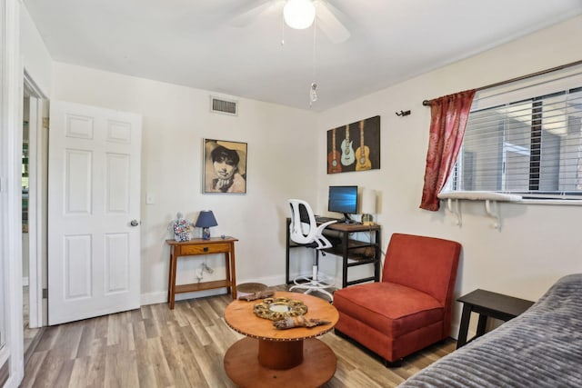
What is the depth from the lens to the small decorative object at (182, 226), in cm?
310.9
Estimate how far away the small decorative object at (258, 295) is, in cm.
211.7
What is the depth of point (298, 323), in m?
1.69
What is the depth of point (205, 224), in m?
3.19
